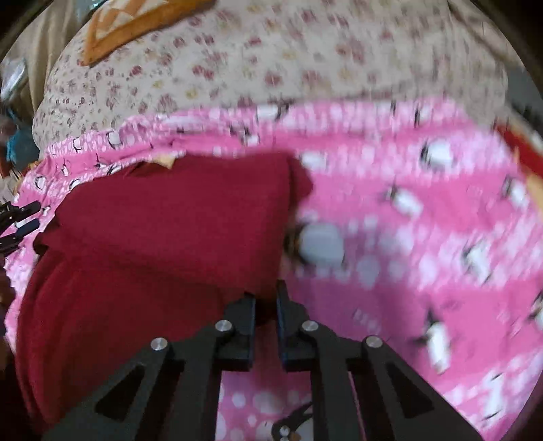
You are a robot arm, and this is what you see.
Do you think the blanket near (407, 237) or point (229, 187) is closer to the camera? Going with the blanket near (407, 237).
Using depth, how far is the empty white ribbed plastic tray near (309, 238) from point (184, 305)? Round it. The camera can't see the empty white ribbed plastic tray from here.
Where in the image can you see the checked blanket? This photo doesn't show any checked blanket.
